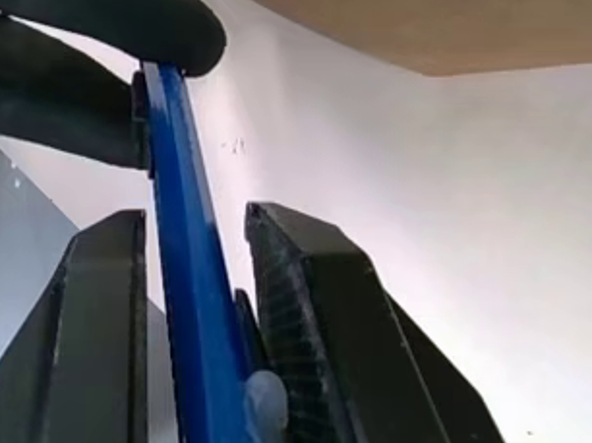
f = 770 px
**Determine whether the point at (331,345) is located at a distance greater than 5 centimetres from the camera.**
Yes.

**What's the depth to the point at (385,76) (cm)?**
15.0

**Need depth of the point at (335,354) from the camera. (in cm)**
6.9

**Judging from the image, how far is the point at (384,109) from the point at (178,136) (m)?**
0.050

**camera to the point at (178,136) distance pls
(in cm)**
11.5

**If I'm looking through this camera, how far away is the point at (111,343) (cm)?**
6.8

